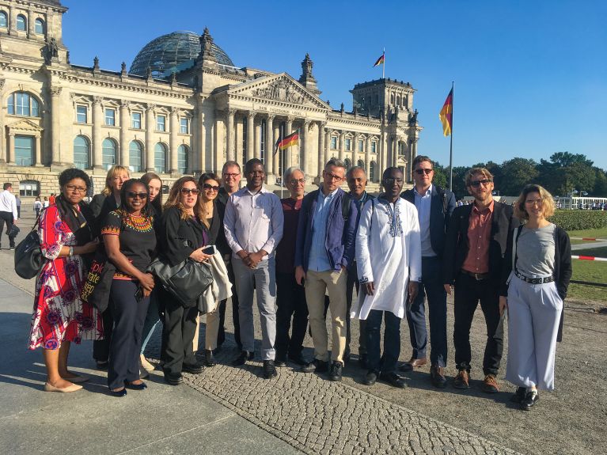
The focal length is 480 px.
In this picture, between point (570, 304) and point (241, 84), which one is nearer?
point (570, 304)

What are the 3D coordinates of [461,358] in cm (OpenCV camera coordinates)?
(182, 151, 547)

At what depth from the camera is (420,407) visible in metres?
4.77

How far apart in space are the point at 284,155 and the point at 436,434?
62.5 metres

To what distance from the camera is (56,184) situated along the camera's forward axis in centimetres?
4644

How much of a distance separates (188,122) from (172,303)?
5485cm

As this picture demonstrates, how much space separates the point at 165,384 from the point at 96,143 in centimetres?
4998

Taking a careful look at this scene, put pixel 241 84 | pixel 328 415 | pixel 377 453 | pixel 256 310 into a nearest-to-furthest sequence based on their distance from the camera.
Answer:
pixel 377 453 → pixel 328 415 → pixel 256 310 → pixel 241 84

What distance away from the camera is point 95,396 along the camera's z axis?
486cm

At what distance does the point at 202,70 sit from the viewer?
2240 inches

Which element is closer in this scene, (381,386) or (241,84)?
(381,386)

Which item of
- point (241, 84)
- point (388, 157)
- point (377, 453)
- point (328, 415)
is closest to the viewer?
point (377, 453)

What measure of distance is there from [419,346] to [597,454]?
2.46m

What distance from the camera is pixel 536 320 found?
5.03 metres

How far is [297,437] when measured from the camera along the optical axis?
3969mm

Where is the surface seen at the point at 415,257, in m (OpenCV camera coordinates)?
(1.31, 0.35, 5.56)

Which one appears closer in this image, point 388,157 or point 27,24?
point 27,24

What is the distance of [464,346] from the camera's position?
5480 millimetres

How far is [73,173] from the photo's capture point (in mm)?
5082

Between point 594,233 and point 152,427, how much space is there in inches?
1452

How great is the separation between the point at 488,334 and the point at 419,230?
144 cm

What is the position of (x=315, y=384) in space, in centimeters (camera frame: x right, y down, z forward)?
(13, 175, 529)

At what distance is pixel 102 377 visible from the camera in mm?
5414
